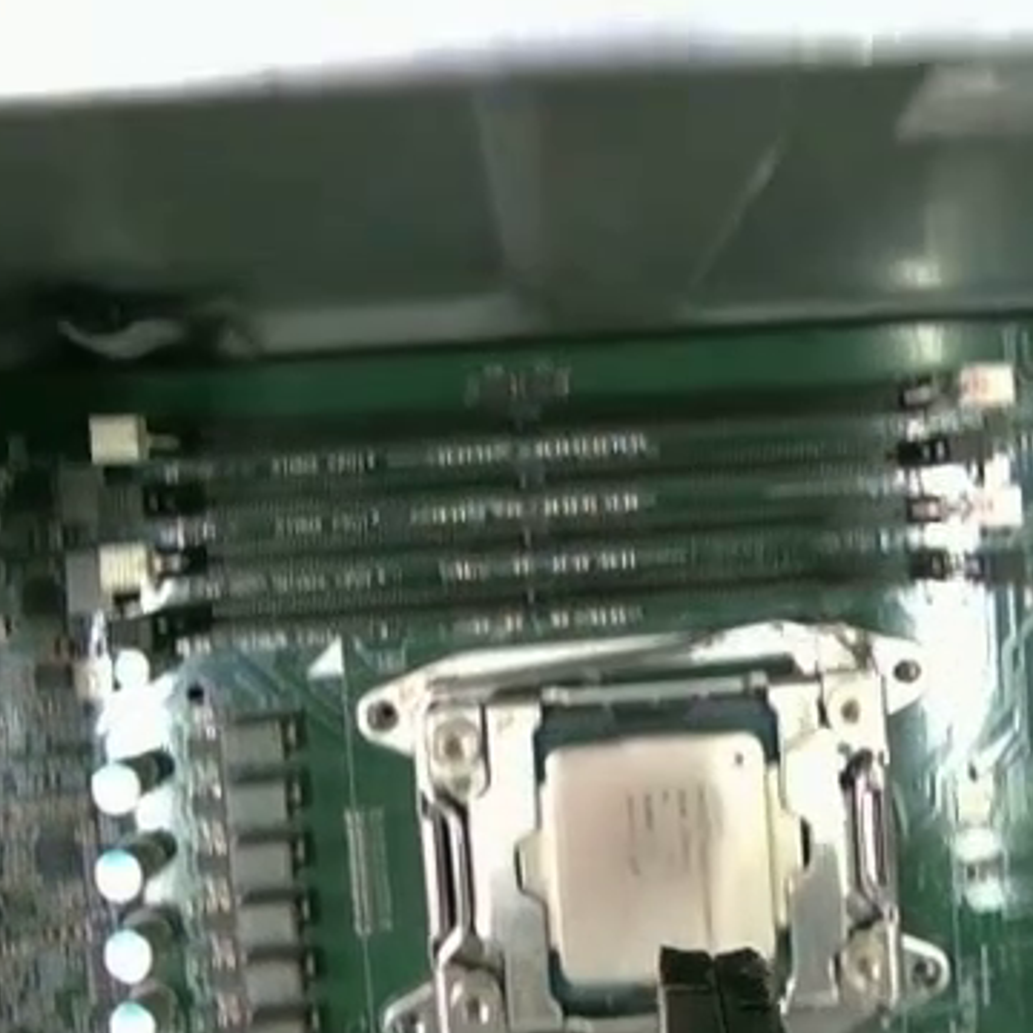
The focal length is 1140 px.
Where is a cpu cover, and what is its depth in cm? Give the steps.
Location: (474, 824)
Edge pixels: (424, 866), (892, 819)
Size in the image = √((892 − 424)² + (866 − 819)²) = 470 px
Actual size ≈ 8.3 cm
Distance = focal length × actual size / size in the image = 1140 × 8.3 / 470 = 20.1 cm
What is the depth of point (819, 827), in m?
0.199
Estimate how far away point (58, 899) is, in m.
0.196
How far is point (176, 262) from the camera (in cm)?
14.5
